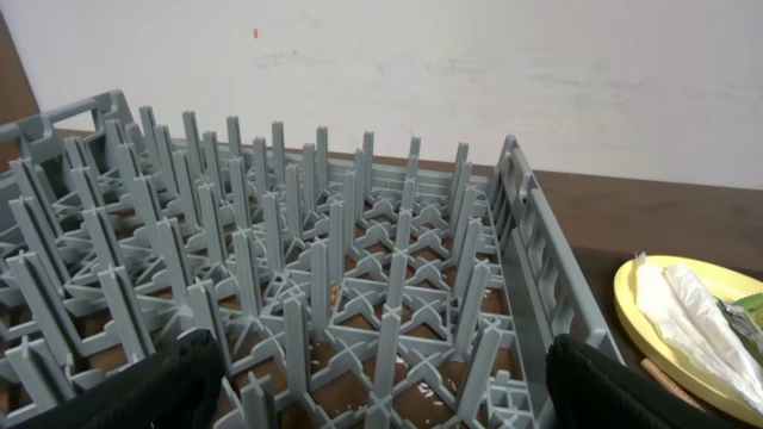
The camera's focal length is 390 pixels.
- left or right: which way does the grey dish rack at 398,268 go to reach the plate at 730,285?
- right
- The grey dish rack at 398,268 is fixed in place. Closer to the camera or farther from it: which way does the plate at 730,285 have to go to reach it?
- closer
